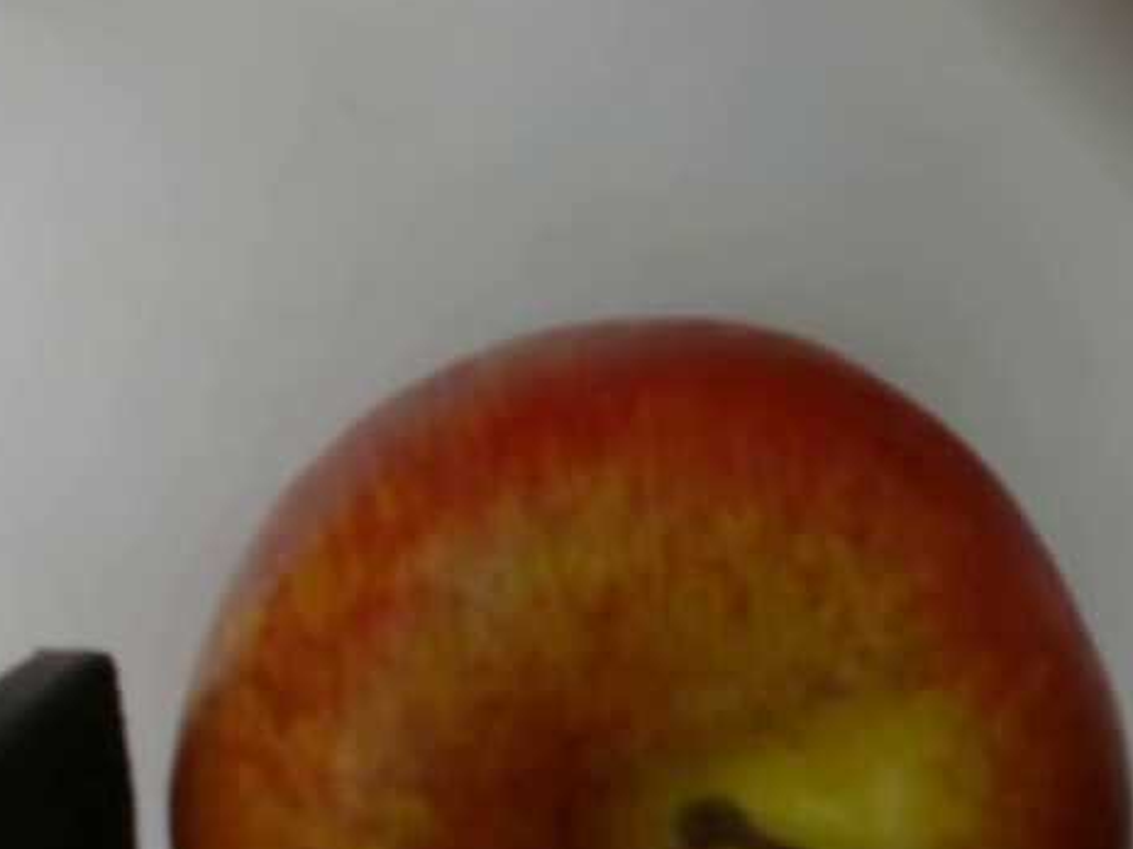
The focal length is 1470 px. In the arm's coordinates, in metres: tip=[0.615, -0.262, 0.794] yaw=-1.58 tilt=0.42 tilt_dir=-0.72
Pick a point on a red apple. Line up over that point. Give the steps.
Red apple: at (628, 572)
Where the gripper would land: (725, 727)
Gap right in the picture ≈ -0.011 m
Gap up in the picture ≈ 0.016 m
Picture right, in the arm's axes = (cos(yaw), sin(yaw)) = (cos(-1.58), sin(-1.58)) = (-0.009, -1.000)
Picture up, in the arm's axes = (-sin(yaw), cos(yaw)) = (1.000, -0.009)
Move = gap right · picture right + gap up · picture up = -0.011 · (-0.009, -1.000) + 0.016 · (1.000, -0.009) = (0.016, 0.011) m
New position = tip + move = (0.615, -0.262) + (0.016, 0.011) = (0.631, -0.251) m
Length of the move = √(0.016² + 0.011²) = 0.019 m
Lined up before moving (within 0.02 m)? 0.019 < 0.02, so yes
